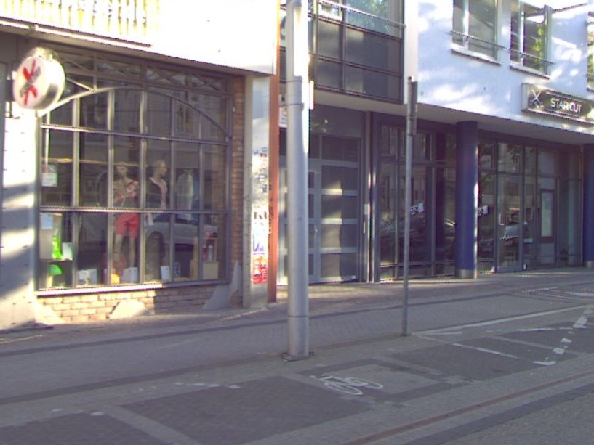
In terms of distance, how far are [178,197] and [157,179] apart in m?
0.90

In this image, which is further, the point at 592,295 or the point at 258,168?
the point at 592,295

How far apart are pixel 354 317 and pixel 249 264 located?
1.86m

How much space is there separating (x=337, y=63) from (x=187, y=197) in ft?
12.3

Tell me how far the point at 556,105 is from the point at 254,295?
1047 cm

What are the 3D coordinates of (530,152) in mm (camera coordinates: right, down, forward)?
(7440, -2197, 24157)

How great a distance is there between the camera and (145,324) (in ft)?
30.7

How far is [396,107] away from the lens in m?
15.6

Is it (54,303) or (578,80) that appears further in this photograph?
(578,80)

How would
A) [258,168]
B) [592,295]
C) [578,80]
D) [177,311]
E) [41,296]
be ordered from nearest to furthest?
[41,296], [177,311], [258,168], [592,295], [578,80]

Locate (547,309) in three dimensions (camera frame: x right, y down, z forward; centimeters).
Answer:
(399, 135, 1211)

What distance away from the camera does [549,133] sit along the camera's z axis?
20667mm

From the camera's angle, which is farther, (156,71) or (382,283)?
(382,283)

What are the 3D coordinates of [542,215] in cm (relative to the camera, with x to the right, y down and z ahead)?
(782, -22, 2411)

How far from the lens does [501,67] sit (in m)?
16.6

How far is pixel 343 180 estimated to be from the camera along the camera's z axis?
15.3m

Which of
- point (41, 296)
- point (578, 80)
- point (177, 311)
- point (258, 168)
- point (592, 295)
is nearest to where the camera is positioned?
point (41, 296)

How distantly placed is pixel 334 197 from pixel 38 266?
7293 millimetres

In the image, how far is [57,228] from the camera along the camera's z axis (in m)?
9.66

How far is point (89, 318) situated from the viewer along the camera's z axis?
31.5ft

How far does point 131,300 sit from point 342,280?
6018 millimetres

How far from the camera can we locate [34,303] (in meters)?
9.05

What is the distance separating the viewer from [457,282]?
51.1ft
